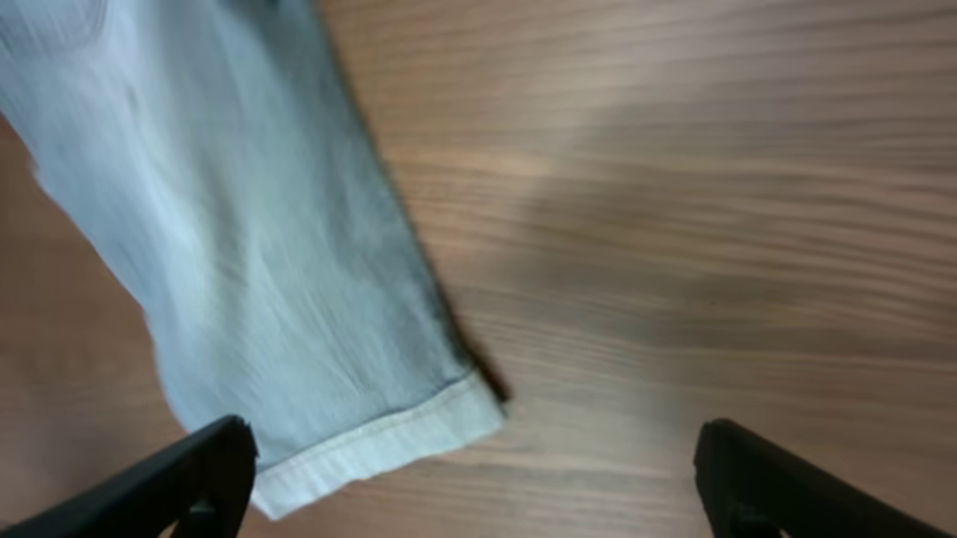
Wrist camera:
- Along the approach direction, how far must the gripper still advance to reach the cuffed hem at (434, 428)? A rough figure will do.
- Approx. 15 centimetres.
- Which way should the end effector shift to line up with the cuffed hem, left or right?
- Left.
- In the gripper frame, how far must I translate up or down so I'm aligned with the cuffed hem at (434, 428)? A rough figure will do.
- 14 centimetres down.
